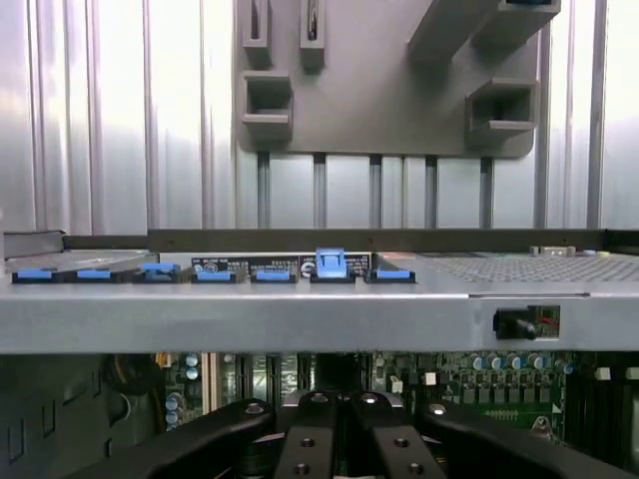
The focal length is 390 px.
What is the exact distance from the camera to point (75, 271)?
13.4 centimetres

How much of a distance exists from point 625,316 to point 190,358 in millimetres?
232

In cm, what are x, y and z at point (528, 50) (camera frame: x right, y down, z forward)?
(14.7, -13.6, 27.2)

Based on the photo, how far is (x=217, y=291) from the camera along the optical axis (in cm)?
11.6

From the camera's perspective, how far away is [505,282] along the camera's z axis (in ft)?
0.454

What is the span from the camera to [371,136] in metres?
0.274

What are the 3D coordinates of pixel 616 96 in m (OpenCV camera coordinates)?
(0.214, -0.106, 0.279)

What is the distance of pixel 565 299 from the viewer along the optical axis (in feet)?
0.374

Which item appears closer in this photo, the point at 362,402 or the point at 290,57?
the point at 362,402

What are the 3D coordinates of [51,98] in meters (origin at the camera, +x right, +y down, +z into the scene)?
(-0.184, -0.101, 0.268)

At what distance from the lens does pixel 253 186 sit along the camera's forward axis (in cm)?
27.7

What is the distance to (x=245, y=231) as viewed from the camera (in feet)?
0.872

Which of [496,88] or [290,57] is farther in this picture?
[290,57]

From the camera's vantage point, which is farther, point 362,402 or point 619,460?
point 619,460

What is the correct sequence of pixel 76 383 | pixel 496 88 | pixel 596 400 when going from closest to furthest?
pixel 76 383
pixel 496 88
pixel 596 400

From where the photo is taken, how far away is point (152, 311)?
0.111 metres

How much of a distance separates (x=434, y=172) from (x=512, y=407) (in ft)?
0.564

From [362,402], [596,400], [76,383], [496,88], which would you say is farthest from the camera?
[596,400]

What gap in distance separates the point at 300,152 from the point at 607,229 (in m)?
0.229

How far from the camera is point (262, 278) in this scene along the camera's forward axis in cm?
13.1

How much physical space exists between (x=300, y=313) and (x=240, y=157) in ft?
0.626

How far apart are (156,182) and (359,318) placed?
0.215 m

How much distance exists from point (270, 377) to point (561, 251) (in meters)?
0.208
